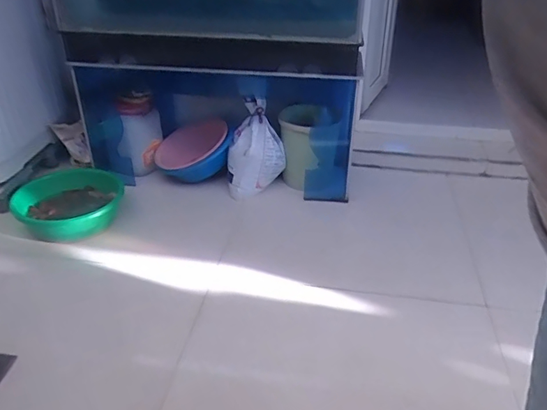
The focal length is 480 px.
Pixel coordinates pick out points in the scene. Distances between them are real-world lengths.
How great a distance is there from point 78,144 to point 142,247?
0.613 m

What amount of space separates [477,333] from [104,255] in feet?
3.616

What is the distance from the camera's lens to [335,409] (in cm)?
109.3

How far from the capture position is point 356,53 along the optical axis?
1584mm

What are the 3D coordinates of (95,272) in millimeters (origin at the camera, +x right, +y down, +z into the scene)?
(-534, 205, 1442)

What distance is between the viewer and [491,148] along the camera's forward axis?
2107mm

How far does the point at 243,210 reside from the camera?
176.3 centimetres

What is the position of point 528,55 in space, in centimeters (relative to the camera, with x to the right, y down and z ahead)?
(10.3, -6.1, 19.2)

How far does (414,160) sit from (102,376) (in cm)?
150.6

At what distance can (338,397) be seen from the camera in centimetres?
111.5

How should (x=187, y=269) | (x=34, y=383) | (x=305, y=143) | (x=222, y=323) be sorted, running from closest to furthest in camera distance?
(x=34, y=383) < (x=222, y=323) < (x=187, y=269) < (x=305, y=143)

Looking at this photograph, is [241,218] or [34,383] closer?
[34,383]

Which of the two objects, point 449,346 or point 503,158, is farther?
point 503,158

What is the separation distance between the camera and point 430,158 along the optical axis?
2096mm

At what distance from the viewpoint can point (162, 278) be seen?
1.440 metres

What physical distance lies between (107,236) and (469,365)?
1.162 metres

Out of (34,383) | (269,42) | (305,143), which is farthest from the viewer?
(305,143)

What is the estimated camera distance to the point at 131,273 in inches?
57.38

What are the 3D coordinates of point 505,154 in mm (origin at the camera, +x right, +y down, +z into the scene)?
(998, -218, 2047)

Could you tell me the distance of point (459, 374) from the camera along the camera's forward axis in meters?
1.148

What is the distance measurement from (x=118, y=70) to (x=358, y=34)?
0.793 m

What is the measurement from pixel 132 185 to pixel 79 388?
2.839 feet

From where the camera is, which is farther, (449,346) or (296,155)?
(296,155)
